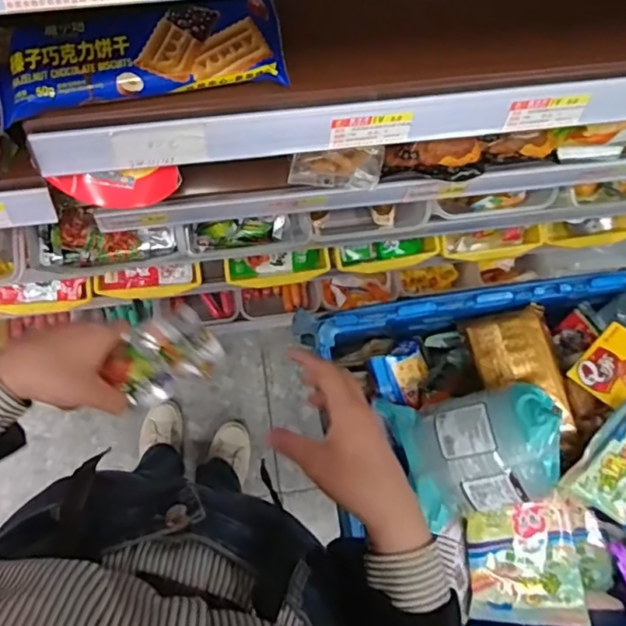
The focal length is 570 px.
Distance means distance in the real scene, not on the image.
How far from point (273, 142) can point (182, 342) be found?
232mm

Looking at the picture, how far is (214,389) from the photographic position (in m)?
1.394

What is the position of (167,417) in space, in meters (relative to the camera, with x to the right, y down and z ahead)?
(-0.343, 0.238, 1.330)

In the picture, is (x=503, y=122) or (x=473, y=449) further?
(x=473, y=449)

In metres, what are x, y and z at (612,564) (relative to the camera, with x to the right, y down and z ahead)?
(0.346, 0.291, 0.787)

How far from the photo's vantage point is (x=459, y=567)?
0.769m

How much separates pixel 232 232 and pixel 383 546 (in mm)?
381

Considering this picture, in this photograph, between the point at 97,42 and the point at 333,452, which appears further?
the point at 333,452

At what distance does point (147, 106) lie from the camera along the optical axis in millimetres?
383

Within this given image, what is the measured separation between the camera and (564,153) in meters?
0.614

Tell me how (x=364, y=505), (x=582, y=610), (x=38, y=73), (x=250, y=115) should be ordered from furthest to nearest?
(x=582, y=610)
(x=364, y=505)
(x=250, y=115)
(x=38, y=73)

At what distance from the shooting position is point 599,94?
0.468 meters

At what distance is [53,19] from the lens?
35.7cm

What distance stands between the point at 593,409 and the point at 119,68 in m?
0.706

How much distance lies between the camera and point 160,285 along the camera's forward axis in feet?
3.054

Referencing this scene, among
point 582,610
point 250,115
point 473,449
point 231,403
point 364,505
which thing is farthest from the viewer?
point 231,403

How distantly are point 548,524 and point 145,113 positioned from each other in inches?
26.37

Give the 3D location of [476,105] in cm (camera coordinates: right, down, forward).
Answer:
(12.6, -16.4, 45.0)

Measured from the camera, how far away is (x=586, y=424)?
2.648ft

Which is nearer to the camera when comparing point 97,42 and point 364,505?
point 97,42

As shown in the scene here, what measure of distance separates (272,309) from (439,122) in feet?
2.815

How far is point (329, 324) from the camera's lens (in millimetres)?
716

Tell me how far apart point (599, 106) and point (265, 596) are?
0.447 m
